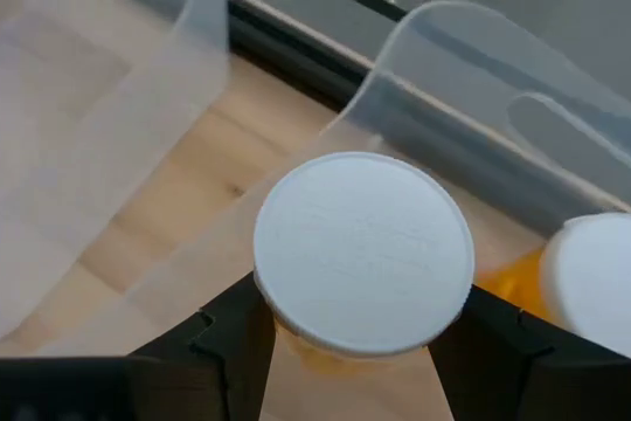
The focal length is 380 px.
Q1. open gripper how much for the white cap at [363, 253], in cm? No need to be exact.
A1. 4 cm

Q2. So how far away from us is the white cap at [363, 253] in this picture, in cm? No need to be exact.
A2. 8 cm

